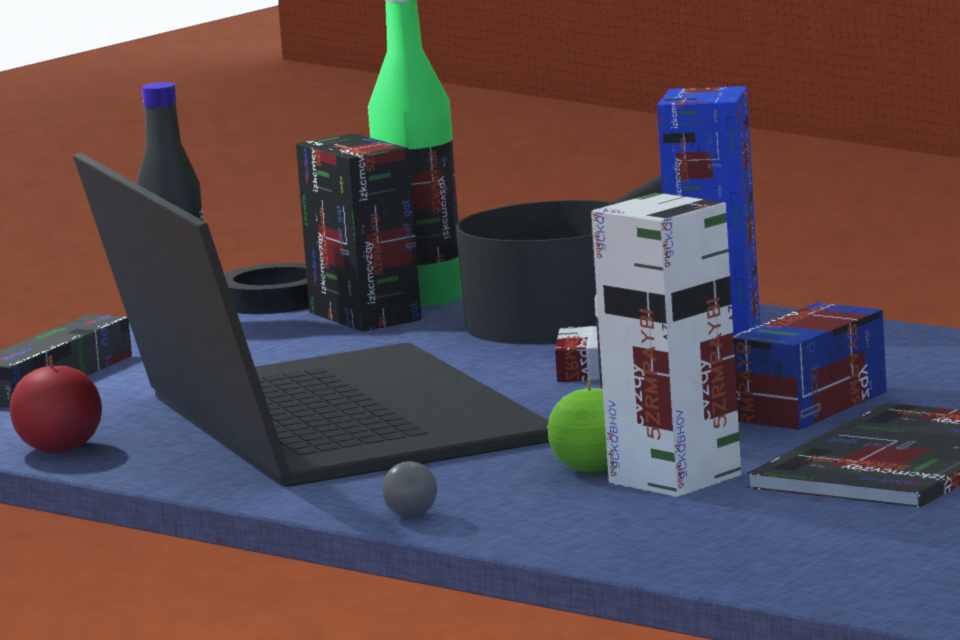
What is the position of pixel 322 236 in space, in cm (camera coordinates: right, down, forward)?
(-14.5, -7.7, 384.7)

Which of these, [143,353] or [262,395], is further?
[143,353]

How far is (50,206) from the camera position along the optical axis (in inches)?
301.06

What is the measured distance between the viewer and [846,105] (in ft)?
25.256

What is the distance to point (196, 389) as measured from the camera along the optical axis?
3469 millimetres

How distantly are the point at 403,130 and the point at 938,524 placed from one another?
3.040 feet

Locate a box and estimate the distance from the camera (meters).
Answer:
(67, 347), 3.691 meters

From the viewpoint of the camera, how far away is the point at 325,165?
3816mm

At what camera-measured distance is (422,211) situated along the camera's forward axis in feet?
12.698

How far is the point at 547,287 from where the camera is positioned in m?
3.702

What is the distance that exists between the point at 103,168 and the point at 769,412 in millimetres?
595

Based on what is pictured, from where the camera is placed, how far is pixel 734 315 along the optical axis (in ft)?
12.036

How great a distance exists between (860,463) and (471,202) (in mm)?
4223

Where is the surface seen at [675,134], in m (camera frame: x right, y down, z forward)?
(0.170, -0.162, 3.639)

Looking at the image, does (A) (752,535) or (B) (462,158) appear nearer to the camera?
(A) (752,535)

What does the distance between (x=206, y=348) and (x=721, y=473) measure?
17.39 inches

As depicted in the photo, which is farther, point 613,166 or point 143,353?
point 613,166

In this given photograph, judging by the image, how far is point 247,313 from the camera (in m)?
3.912
